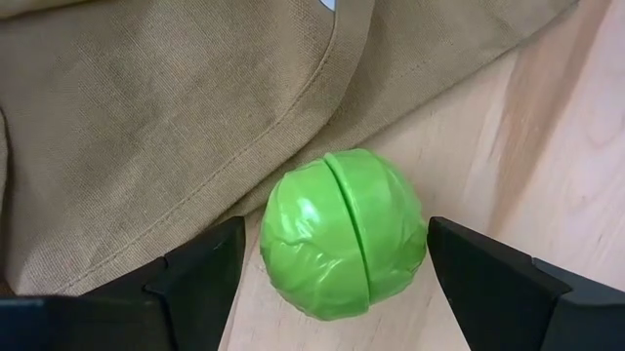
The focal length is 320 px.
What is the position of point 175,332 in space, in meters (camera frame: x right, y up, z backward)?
(-0.028, -0.031, -0.062)

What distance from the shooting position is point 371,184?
0.301 feet

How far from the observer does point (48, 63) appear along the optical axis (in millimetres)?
100

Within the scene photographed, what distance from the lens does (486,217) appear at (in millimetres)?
132

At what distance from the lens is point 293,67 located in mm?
107

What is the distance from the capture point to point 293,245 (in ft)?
0.291

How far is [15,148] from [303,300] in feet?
0.347

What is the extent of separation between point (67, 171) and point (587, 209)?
0.675 ft

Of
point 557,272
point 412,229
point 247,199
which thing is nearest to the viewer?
point 557,272

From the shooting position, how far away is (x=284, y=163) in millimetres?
116

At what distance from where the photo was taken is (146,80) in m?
0.106

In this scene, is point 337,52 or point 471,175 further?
point 471,175

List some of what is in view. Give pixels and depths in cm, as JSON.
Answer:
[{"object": "green cabbage ball", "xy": [344, 234], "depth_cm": 8.7}]

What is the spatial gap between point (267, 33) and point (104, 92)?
58 millimetres

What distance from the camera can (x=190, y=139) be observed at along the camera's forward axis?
11.0cm

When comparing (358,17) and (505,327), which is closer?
(505,327)

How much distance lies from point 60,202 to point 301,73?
0.091 meters

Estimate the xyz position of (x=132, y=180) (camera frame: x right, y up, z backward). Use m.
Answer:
(-0.063, -0.001, -0.108)
